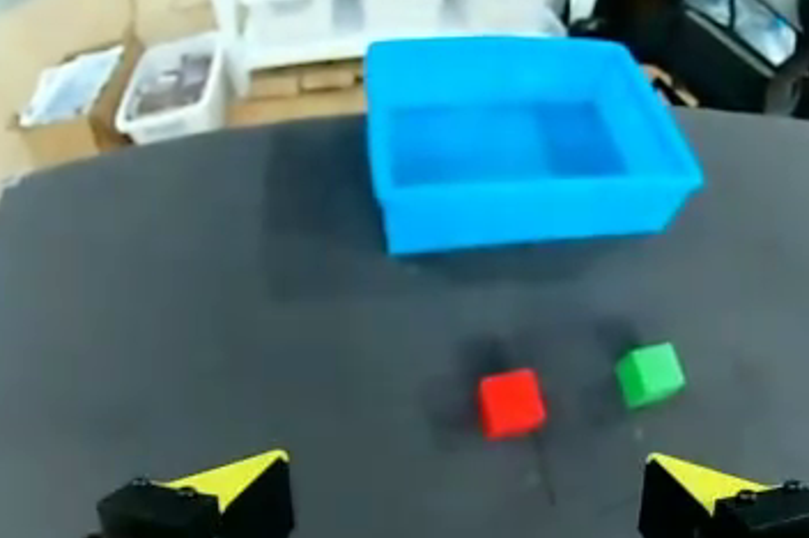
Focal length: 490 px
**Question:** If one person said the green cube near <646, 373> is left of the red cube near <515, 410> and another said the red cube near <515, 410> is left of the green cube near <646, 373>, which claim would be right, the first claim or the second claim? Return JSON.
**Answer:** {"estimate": "the second claim"}

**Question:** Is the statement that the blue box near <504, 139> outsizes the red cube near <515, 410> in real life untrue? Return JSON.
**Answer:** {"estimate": "no"}

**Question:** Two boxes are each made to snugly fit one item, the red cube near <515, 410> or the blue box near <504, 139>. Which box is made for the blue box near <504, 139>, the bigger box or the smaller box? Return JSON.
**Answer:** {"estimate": "the bigger box"}

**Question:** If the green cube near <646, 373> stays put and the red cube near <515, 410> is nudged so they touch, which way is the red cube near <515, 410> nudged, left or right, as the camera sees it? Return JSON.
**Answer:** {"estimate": "right"}

